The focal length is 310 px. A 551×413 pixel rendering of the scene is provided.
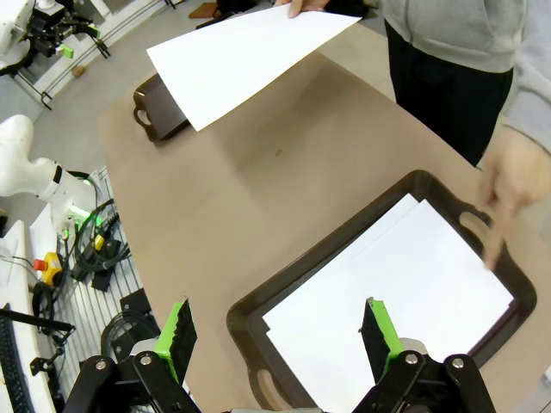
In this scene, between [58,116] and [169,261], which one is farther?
[58,116]

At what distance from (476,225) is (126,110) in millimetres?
924

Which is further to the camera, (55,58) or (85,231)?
(55,58)

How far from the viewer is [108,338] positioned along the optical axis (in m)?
0.668

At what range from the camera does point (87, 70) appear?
328.8 centimetres

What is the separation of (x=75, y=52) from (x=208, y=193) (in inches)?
167.38

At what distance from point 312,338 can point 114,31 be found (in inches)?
177.54

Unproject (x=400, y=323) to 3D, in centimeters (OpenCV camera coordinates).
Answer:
(17.1, 15.0, 39.1)

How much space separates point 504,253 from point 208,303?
0.470 m

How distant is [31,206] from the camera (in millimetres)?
2422

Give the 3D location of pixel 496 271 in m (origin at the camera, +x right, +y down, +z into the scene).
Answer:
(0.322, 0.082, 0.373)

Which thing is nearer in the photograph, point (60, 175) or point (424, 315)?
point (424, 315)

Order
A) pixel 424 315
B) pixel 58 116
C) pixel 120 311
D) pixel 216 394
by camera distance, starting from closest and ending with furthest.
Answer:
pixel 424 315 < pixel 216 394 < pixel 120 311 < pixel 58 116

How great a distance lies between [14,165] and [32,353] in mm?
547

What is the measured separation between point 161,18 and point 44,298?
12.285ft

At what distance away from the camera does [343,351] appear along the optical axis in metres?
0.399

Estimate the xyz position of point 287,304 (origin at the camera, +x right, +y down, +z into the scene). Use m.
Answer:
(0.015, 0.131, 0.450)

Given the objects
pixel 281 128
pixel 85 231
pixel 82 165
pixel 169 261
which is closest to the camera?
pixel 169 261

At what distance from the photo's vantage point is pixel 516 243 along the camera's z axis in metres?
0.378

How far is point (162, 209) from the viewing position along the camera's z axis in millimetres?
607

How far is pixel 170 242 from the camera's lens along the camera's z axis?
566 millimetres

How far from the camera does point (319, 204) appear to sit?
50.7 centimetres

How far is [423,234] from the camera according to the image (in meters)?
0.432
